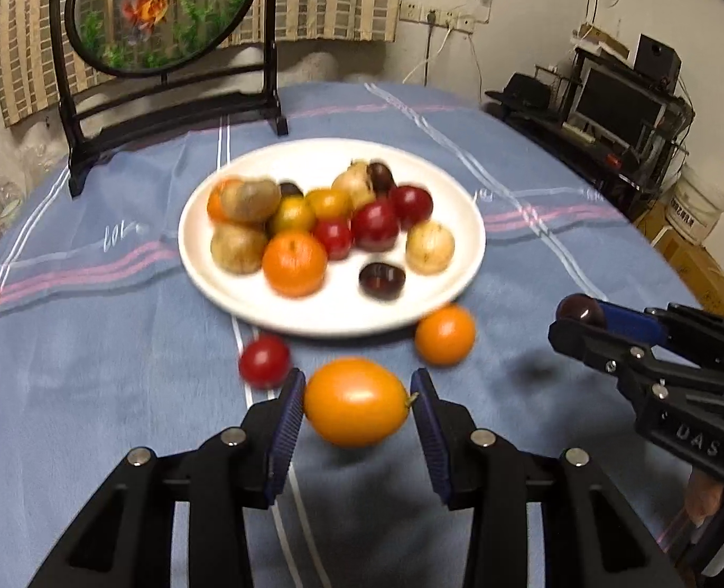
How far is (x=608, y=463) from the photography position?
153mm

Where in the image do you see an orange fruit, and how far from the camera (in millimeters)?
(355, 400), 102 millimeters

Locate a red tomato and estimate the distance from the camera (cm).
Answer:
(265,361), 17.0 cm

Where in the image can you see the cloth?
(93, 370)

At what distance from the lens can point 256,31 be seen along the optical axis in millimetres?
740

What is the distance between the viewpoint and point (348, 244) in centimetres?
24.2

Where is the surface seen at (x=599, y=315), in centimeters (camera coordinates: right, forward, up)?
(11.8, 13.1, -1.1)

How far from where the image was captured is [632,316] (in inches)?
5.07

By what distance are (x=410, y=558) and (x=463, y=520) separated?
35 mm

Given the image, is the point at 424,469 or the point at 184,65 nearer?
the point at 424,469

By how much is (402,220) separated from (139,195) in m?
0.298

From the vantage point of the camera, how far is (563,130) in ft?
2.989

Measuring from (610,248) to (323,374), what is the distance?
382 millimetres

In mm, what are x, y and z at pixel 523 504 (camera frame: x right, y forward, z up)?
(34, 52, -45)

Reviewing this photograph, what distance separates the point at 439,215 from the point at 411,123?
25.8cm

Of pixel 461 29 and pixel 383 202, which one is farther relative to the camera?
pixel 461 29

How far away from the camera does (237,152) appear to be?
1.284ft

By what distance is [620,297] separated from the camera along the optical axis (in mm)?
259

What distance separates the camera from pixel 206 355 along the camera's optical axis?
0.630 feet
